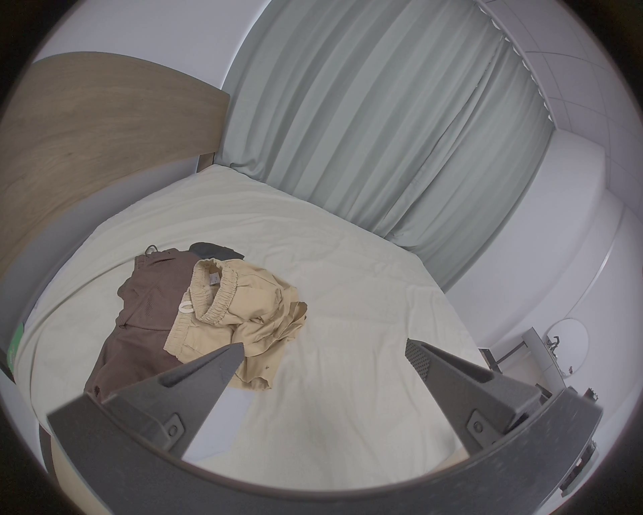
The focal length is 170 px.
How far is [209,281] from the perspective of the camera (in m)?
0.350

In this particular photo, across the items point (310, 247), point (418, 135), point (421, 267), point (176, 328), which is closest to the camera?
point (176, 328)

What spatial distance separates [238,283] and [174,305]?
14.8cm

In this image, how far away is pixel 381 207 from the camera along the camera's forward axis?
1.367 m

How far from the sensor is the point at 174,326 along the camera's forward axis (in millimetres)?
238

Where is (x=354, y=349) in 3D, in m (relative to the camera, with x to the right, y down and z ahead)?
(0.094, 0.262, 0.456)

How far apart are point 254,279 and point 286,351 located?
0.636 feet

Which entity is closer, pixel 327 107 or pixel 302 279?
pixel 302 279

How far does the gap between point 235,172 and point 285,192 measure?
15.02 inches

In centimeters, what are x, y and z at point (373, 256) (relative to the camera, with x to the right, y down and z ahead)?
(32.0, -0.7, 104.1)

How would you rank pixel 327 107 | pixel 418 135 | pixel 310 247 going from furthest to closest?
pixel 418 135 > pixel 327 107 > pixel 310 247

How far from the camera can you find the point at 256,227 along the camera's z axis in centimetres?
67.6

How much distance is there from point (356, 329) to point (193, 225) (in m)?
0.633

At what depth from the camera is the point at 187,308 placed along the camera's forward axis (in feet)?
0.889

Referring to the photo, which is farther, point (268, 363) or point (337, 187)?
point (337, 187)

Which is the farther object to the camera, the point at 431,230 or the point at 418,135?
the point at 431,230

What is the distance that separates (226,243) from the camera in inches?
20.57

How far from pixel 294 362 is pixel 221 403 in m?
0.182

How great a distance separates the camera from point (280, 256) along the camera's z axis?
2.021 ft

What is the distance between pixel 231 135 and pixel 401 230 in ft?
4.954

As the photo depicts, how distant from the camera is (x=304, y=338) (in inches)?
16.45

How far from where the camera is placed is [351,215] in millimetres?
1373

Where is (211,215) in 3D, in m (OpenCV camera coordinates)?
(-0.419, -0.161, 0.587)
